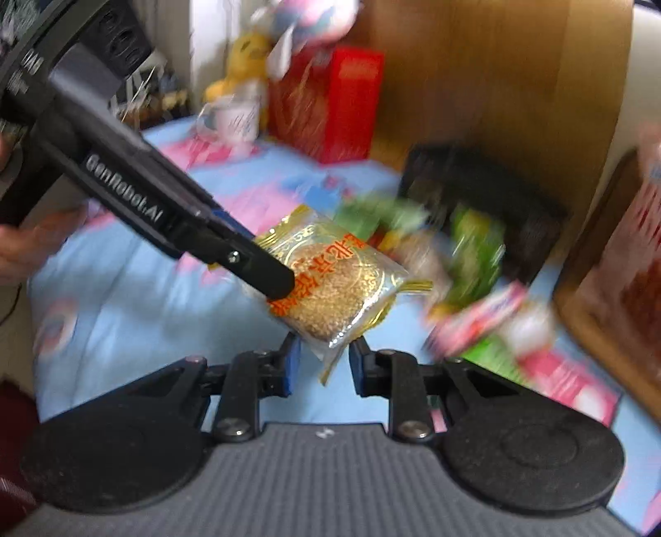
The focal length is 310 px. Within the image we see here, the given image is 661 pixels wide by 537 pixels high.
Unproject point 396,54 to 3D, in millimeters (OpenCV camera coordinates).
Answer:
(108, -330, 389)

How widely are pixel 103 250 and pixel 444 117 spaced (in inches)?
18.97

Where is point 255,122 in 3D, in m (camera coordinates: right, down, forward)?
(-0.130, -0.261, 0.504)

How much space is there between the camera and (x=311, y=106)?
1.381 ft

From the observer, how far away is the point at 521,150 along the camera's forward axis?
12.96 inches

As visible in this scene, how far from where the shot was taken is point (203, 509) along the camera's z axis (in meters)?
0.04

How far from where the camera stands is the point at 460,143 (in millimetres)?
396

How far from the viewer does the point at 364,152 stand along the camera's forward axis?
0.49m

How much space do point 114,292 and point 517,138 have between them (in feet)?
1.63

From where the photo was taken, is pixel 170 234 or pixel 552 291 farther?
pixel 552 291

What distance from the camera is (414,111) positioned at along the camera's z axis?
427 millimetres

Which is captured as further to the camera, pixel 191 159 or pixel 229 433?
pixel 191 159

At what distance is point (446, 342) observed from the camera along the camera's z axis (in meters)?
0.20

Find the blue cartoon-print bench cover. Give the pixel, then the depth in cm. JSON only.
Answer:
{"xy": [136, 297], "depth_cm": 24.0}

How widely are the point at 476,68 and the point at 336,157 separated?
25.6cm

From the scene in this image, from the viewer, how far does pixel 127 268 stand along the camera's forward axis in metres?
0.27

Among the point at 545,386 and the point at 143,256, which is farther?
the point at 143,256

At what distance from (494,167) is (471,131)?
2.41 inches
